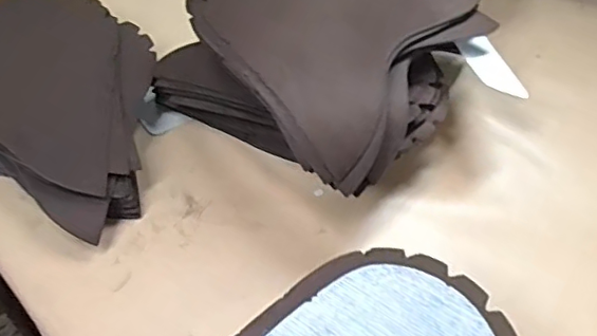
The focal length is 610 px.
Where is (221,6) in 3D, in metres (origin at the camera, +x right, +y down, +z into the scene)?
(-0.068, -0.141, 0.518)

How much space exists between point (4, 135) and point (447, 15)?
1.409 ft

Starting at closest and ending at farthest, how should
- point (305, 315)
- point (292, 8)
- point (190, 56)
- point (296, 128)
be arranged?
point (305, 315), point (296, 128), point (292, 8), point (190, 56)

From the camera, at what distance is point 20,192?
0.52m

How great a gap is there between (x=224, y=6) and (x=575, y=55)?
1.344 ft

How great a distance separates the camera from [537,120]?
63.3 cm

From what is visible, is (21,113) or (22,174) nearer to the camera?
(22,174)

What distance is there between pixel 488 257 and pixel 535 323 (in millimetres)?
62

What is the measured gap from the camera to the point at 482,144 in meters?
0.61

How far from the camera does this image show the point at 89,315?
47.9 centimetres

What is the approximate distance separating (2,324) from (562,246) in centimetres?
61.0

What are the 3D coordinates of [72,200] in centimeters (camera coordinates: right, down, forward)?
(-19.1, 2.7, 50.6)

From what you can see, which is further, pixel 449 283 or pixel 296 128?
pixel 296 128

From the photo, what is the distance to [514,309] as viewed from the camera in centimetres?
51.2

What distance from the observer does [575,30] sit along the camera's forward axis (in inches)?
28.13

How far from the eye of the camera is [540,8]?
73.4 cm

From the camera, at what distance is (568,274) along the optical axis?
541 mm

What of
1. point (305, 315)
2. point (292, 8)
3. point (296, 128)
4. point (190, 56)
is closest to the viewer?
point (305, 315)

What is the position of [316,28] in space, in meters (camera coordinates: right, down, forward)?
(0.015, -0.121, 0.516)

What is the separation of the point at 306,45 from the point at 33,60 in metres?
0.28

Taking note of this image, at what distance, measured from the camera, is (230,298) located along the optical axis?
0.50m

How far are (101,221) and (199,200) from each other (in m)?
0.09

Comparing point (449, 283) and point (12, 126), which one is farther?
point (12, 126)
